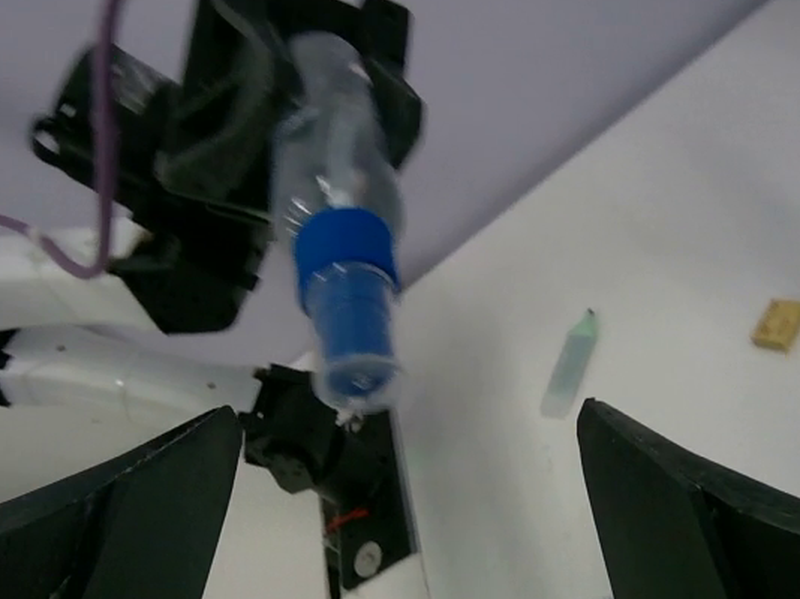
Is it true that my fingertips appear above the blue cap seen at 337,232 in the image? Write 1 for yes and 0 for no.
0
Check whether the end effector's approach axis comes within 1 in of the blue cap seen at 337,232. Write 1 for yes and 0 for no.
0
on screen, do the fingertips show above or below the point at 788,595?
above
